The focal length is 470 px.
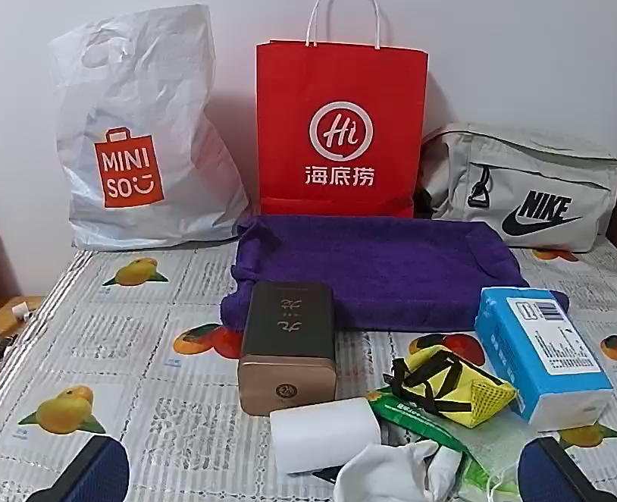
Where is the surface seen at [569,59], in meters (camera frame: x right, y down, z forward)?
(0.457, -0.357, 0.689)

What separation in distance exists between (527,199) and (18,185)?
2.860 feet

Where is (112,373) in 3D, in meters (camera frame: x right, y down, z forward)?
(-0.195, 0.116, 0.419)

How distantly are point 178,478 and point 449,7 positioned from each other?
736 mm

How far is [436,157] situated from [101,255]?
1.712 ft

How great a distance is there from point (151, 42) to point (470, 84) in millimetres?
504

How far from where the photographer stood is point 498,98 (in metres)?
0.726

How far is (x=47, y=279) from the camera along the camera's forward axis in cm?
83.4

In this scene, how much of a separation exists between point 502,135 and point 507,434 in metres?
0.467

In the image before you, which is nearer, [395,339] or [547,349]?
[547,349]

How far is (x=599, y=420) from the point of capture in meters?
0.378

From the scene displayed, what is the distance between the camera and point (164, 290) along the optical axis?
1.794 feet

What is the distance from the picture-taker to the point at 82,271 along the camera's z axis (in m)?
0.581

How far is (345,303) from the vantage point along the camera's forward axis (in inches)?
18.78

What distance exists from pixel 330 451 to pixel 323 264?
1.023 feet

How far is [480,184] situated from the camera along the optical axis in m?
0.658

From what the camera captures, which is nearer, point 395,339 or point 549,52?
point 395,339

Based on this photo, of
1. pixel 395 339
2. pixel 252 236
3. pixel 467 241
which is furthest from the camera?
pixel 467 241

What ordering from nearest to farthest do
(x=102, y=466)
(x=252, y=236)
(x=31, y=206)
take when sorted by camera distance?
(x=102, y=466), (x=252, y=236), (x=31, y=206)

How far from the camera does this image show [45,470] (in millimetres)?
310

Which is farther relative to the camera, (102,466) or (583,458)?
(583,458)

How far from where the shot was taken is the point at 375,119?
2.010 ft

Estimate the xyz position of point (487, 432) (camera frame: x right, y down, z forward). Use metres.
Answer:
(0.143, 0.142, 0.330)
